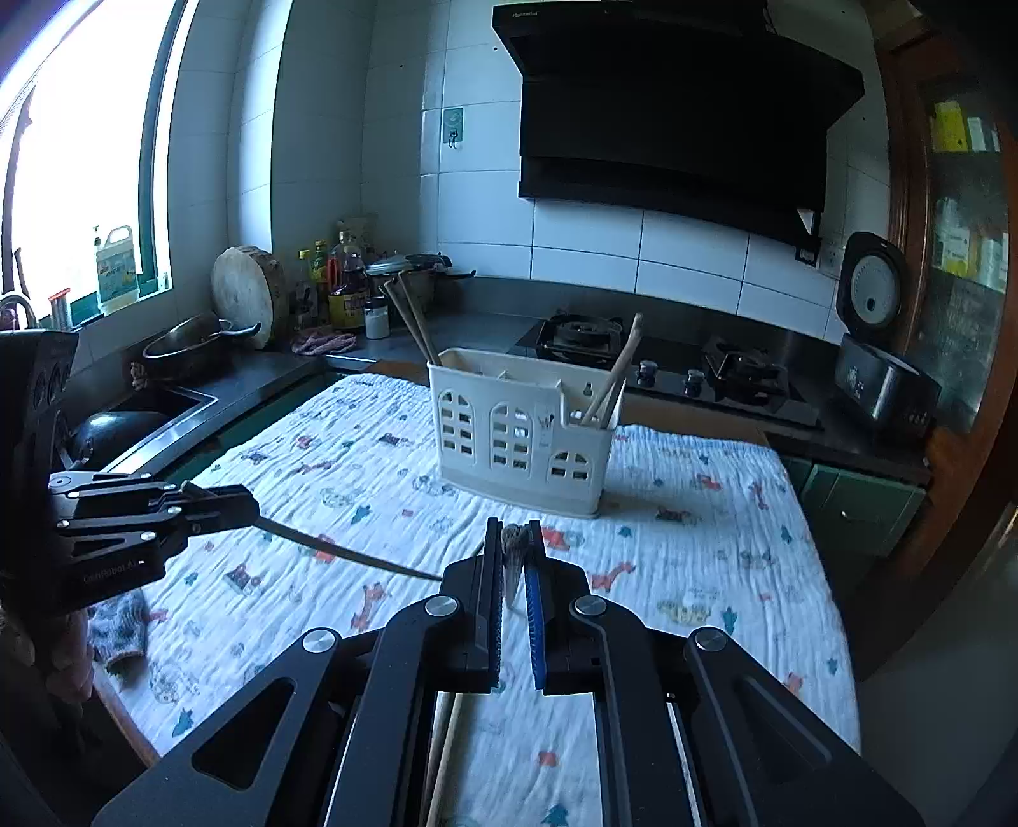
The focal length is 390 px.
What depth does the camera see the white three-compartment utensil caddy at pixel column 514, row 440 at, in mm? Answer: 384 millimeters
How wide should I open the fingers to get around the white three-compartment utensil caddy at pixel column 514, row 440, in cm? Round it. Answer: 18 centimeters
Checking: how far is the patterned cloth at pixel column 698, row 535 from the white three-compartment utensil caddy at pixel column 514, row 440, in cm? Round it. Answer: 22 centimeters
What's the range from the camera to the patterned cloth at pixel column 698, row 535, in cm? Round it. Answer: 38 centimeters
